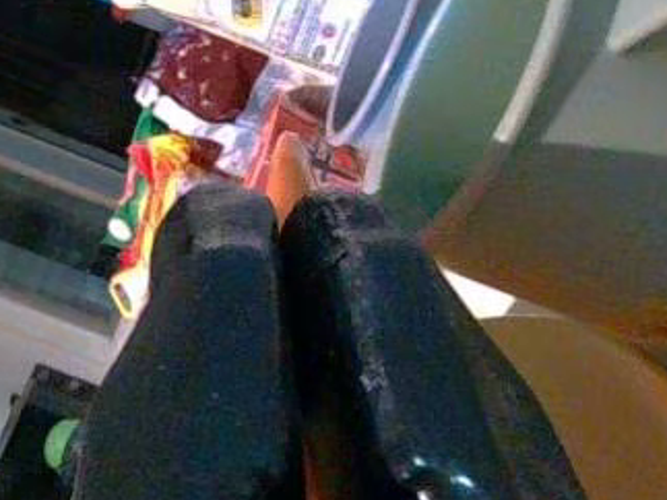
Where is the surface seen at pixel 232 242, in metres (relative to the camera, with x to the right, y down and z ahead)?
(-0.009, -0.001, 0.075)

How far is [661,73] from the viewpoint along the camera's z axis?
14.7 centimetres

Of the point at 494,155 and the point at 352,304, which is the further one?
the point at 494,155

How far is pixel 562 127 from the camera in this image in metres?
0.147

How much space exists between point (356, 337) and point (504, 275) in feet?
0.375

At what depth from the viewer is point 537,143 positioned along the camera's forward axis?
147mm

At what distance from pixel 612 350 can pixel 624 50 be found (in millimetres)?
87

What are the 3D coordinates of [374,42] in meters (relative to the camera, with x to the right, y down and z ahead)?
(0.016, -0.080, 0.319)

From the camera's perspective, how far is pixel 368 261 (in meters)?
0.076

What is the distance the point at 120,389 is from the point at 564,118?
10.5 centimetres

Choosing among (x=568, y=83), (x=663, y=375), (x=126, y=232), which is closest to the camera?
(x=568, y=83)

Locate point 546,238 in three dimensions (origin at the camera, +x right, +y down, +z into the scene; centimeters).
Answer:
(3.9, -0.3, 16.1)

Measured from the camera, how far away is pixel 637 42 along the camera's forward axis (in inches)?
5.53

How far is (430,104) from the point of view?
209 mm

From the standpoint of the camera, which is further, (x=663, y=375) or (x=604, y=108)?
(x=663, y=375)

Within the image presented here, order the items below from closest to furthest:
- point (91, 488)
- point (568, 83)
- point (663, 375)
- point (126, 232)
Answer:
1. point (91, 488)
2. point (568, 83)
3. point (663, 375)
4. point (126, 232)

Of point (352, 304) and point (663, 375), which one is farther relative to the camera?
point (663, 375)

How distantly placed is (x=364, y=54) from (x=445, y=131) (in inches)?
4.74

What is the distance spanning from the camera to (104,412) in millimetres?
63

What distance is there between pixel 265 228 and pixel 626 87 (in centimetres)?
8.9

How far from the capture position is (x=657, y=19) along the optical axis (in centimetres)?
13.2

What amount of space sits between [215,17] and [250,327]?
15.10 inches

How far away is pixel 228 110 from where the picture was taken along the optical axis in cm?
54.7
